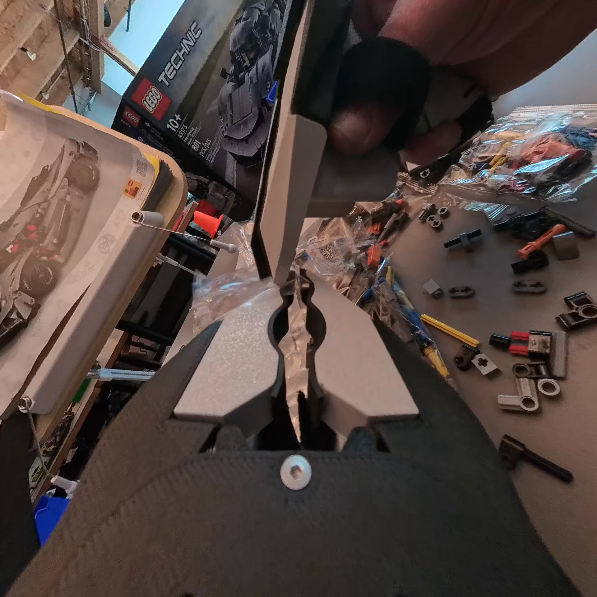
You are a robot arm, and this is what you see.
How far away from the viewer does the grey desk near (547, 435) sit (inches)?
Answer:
5
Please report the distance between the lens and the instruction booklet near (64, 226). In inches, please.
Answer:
10
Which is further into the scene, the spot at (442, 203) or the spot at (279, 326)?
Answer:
spot at (442, 203)
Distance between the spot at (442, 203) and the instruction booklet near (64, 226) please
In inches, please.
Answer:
14
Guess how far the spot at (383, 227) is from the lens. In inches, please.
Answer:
10
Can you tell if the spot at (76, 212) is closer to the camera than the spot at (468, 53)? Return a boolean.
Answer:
false
